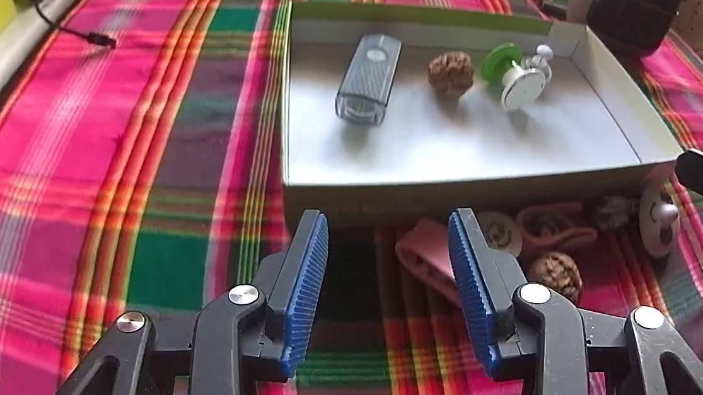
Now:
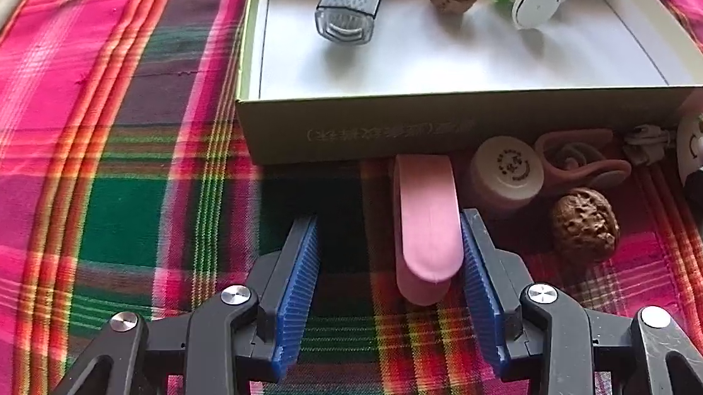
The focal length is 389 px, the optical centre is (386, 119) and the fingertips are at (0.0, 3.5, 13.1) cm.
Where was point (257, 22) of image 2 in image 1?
[286, 104]
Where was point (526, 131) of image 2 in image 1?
[509, 207]
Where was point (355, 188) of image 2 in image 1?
[370, 251]
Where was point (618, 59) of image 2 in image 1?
[593, 135]
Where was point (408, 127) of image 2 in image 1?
[414, 204]
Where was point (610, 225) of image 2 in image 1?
[575, 281]
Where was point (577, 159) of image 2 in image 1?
[550, 228]
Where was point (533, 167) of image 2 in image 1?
[513, 236]
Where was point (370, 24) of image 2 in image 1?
[382, 110]
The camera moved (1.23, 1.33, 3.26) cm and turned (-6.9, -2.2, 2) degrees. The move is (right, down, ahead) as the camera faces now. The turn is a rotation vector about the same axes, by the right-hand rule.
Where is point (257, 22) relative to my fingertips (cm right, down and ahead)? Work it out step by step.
In image 1: (286, 104)
Lens distortion: too large to triangulate
Depth ≈ 16.0 cm
Right of the camera ≈ -5.6 cm
Down from the camera ≈ -4.2 cm
Offset = (right, down, depth) - fingertips = (-5.6, -4.2, 16.0) - (0.0, 3.5, 13.1) = (-5.6, -7.7, 2.9) cm
Between the fingers? no
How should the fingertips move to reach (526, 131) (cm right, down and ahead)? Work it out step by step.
In image 1: (509, 207)
Lens distortion: too large to triangulate
Depth ≈ 14.2 cm
Right of the camera ≈ 5.3 cm
Down from the camera ≈ 0.5 cm
Offset = (right, down, depth) - fingertips = (5.3, 0.5, 14.2) - (0.0, 3.5, 13.1) = (5.3, -3.0, 1.1) cm
Between the fingers? no
